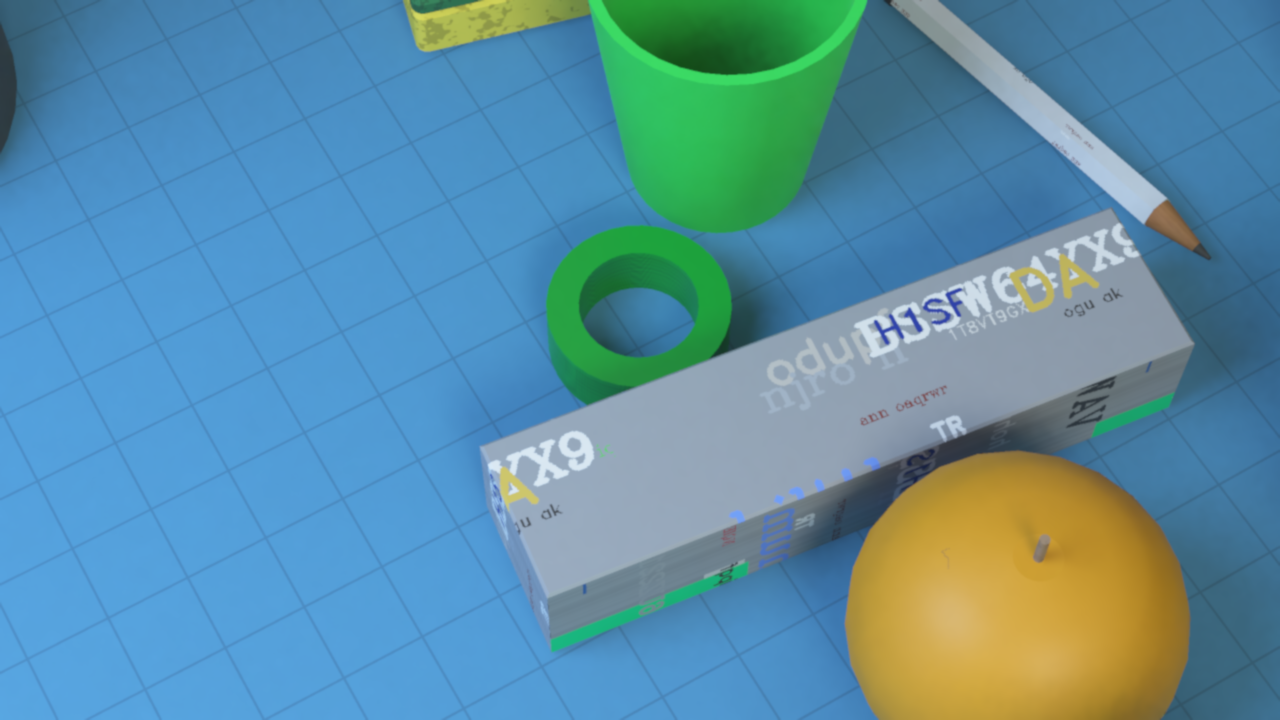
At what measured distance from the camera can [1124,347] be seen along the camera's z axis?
63.9 cm

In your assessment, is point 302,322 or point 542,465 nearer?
point 542,465

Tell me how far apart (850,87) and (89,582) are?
25.5cm

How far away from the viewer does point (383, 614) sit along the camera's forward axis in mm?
643

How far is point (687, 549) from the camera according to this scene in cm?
61.7

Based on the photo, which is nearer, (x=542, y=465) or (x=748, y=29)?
(x=542, y=465)

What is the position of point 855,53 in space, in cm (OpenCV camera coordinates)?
(6.3, -8.9, 72.7)

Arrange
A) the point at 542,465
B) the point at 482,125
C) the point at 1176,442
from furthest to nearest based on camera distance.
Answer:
the point at 482,125 → the point at 1176,442 → the point at 542,465

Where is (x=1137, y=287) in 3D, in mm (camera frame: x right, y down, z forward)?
(129, -19, 647)

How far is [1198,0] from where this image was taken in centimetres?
73.6

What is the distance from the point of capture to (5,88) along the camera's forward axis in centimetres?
70.1

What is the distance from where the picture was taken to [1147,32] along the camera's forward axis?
0.730 m

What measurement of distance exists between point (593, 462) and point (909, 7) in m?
0.186

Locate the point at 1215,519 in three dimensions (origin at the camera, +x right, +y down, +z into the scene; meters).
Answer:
(0.151, 0.042, 0.657)

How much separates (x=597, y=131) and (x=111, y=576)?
7.32 inches

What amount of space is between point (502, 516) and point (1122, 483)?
165 millimetres

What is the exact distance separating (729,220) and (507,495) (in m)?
0.117

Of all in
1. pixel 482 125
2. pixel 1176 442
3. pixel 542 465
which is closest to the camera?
pixel 542 465

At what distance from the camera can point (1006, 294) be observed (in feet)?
2.119

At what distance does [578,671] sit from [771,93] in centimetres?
15.4

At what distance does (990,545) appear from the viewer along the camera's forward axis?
572 mm

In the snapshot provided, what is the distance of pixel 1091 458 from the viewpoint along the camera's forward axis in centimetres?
66.5
